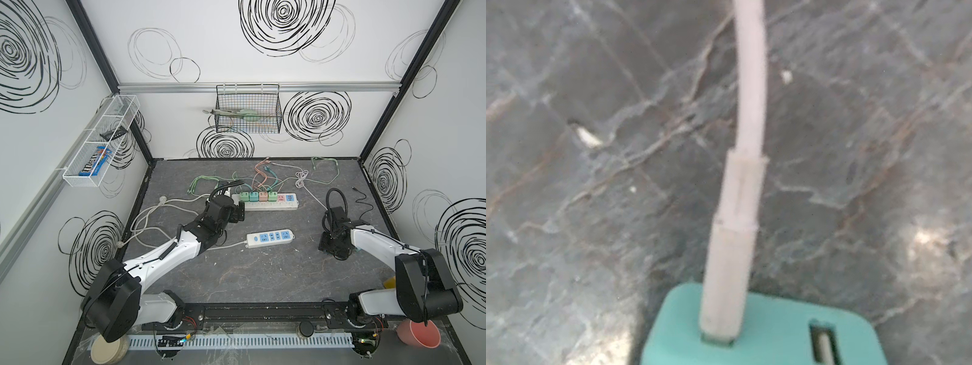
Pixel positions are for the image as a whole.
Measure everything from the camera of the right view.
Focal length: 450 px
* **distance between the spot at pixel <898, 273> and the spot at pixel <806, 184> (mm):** 25
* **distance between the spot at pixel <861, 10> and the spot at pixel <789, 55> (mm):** 13
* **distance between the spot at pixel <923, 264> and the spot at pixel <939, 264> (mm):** 3
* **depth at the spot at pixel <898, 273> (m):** 0.085
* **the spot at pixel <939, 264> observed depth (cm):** 8.3
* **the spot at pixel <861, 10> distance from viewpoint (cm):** 7.2
